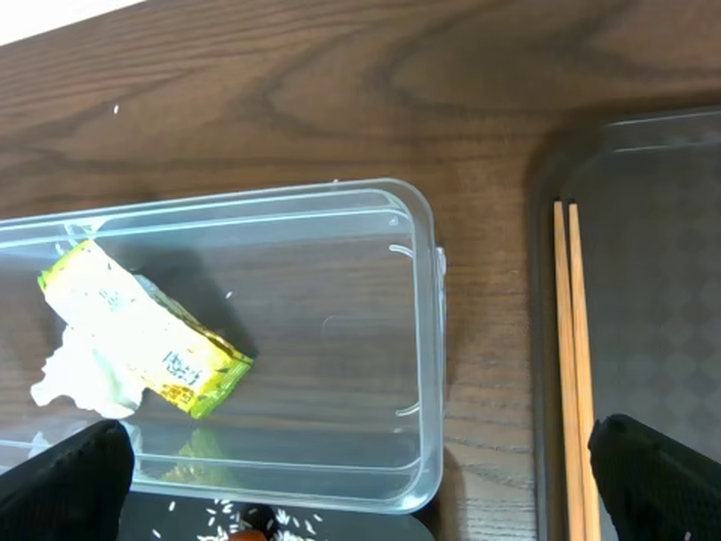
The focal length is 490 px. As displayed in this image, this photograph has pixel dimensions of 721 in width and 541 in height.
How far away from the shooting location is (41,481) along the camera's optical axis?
0.07 meters

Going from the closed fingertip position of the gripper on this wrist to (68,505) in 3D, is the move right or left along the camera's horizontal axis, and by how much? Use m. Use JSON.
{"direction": "left", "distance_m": 0.046}

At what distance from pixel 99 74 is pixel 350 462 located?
34.2cm

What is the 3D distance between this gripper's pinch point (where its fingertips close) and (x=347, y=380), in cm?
20.5

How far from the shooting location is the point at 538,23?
10.91 inches

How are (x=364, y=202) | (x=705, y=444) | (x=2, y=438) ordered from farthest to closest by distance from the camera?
(x=2, y=438)
(x=705, y=444)
(x=364, y=202)

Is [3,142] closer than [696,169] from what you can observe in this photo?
No

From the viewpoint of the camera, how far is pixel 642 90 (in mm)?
258

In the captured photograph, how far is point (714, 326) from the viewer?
0.24 metres

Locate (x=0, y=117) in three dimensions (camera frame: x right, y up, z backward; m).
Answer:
(-0.302, 0.128, -0.407)

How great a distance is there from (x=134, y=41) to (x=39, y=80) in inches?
3.78

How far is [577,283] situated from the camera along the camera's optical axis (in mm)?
257

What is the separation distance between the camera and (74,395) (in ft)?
1.10

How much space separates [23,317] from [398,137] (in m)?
0.32

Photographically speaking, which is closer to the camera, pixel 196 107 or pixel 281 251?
pixel 281 251

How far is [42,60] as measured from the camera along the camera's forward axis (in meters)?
0.40

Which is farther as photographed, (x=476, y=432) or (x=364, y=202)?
(x=476, y=432)

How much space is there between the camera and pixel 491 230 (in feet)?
0.91

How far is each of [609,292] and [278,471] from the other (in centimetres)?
20.8

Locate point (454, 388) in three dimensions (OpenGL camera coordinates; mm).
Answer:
(54, -67, -278)

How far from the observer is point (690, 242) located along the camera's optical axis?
246mm

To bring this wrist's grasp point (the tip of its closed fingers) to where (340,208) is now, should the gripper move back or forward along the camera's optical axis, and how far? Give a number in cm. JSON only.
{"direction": "forward", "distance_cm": 12.2}

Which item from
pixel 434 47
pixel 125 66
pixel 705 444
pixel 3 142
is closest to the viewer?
pixel 705 444

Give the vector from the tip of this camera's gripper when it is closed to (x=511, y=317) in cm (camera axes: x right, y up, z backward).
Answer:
(8.5, 0.8, -17.6)

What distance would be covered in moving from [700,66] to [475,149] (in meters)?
0.12

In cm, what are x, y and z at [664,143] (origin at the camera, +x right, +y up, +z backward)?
(15.9, 6.6, -25.2)

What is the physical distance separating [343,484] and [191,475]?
0.318 ft
